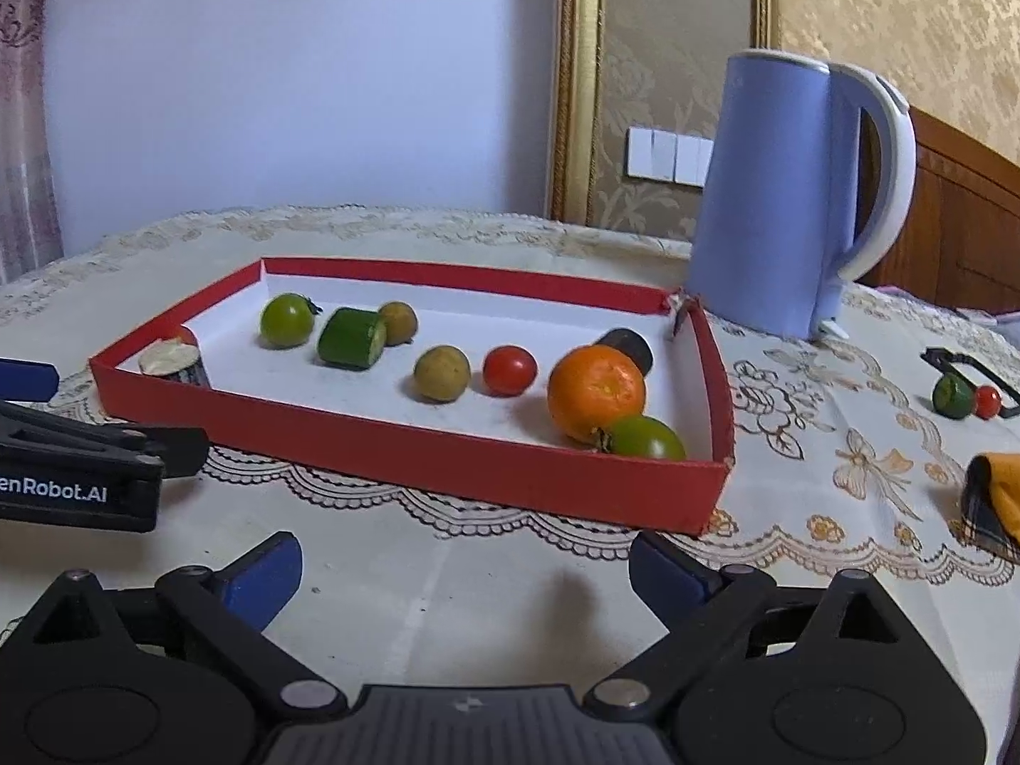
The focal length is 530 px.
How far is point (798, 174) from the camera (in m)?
0.316
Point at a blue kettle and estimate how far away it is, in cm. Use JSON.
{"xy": [775, 255], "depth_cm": 34.9}
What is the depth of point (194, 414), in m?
0.226
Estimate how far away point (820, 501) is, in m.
0.204
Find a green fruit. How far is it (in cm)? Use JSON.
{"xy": [288, 315], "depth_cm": 30.5}
